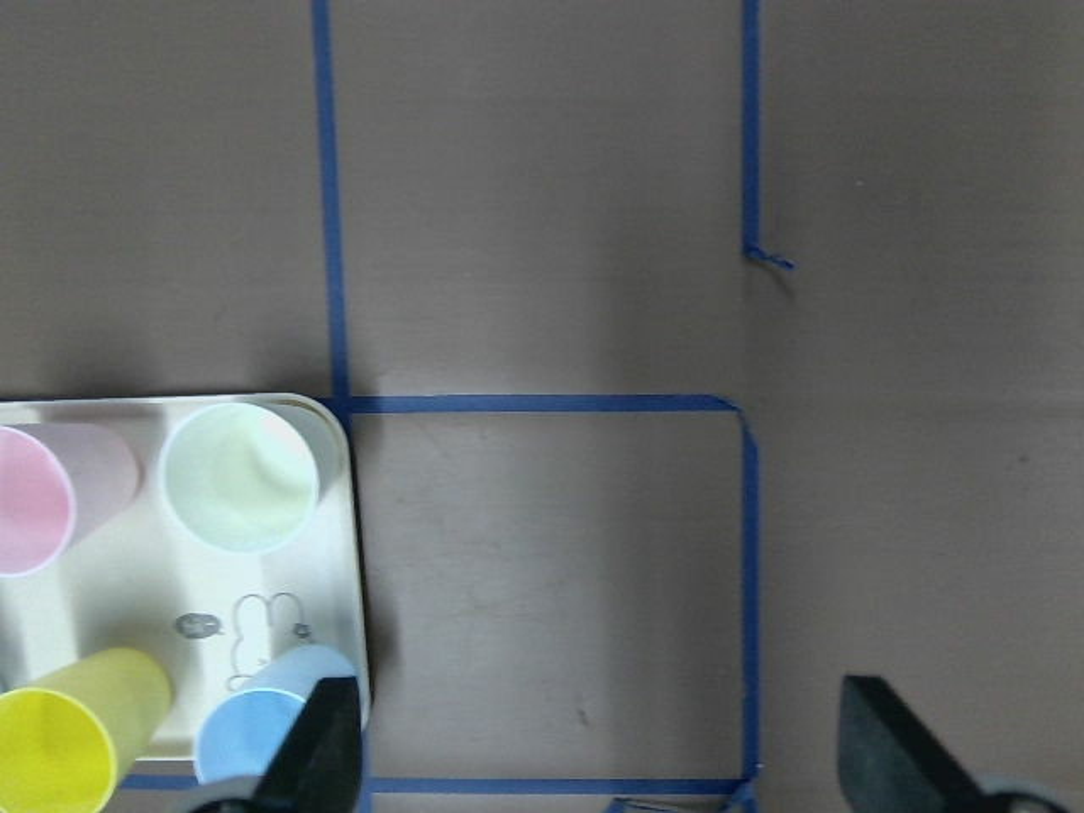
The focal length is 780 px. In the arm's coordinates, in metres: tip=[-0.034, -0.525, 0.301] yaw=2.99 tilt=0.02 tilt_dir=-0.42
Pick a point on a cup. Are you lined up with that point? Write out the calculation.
Cup: at (70, 475)
Going straight down, the gripper lands at: (579, 455)
Gap right in the picture ~ -0.251 m
Gap up in the picture ~ 0.004 m
Picture right, in the arm's axes = (cos(yaw), sin(yaw)) = (cos(2.99), sin(2.99)) = (-0.989, 0.151)
Picture up, in the arm's axes = (-sin(yaw), cos(yaw)) = (-0.151, -0.989)
Move = gap right * picture right + gap up * picture up = -0.251 * (-0.989, 0.151) + 0.004 * (-0.151, -0.989) = (0.248, -0.042) m
Target = tip + move = (-0.034, -0.525) + (0.248, -0.042) = (0.214, -0.567) m
Distance to move = sqrt(0.248**2 + (-0.042)**2) = 0.252 m
Lined up (within 0.02 m)? 0.252 >= 0.02, so no
